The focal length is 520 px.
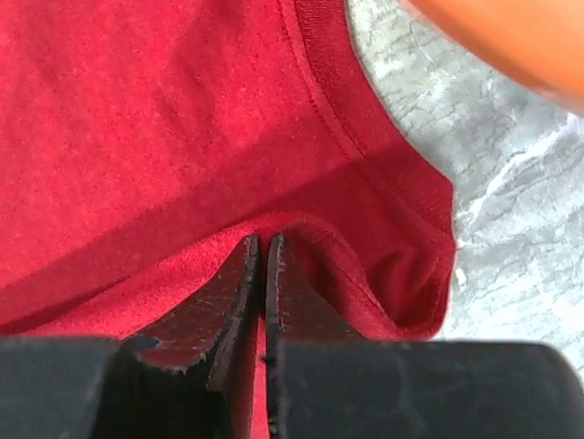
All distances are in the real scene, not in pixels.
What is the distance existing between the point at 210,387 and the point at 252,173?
16.8 centimetres

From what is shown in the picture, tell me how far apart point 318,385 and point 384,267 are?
197 mm

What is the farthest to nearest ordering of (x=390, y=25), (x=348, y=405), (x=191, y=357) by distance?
(x=390, y=25) → (x=191, y=357) → (x=348, y=405)

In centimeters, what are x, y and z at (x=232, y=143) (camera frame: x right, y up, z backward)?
(-2.6, 3.3, -22.2)

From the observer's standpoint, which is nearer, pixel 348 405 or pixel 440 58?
pixel 348 405

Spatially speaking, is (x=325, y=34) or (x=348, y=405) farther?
(x=325, y=34)

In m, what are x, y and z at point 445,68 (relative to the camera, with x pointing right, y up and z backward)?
(0.062, 0.061, -0.206)

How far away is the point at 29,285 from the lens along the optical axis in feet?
0.835

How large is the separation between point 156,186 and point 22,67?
80 mm

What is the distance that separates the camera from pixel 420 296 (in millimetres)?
227

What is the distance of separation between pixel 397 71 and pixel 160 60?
10.0cm

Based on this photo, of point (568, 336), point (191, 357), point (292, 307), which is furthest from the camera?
point (568, 336)

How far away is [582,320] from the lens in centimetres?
22.8

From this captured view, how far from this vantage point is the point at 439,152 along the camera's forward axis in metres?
0.216

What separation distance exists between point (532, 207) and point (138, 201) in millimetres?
173

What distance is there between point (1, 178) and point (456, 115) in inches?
8.22

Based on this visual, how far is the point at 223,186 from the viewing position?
0.228 m

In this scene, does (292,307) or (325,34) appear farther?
(325,34)

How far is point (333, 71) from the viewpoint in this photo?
20.9cm

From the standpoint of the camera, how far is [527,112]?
0.679ft

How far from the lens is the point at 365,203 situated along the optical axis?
222 millimetres

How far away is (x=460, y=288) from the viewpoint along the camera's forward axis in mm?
230

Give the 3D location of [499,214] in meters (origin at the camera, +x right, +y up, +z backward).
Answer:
(0.088, 0.002, -0.219)
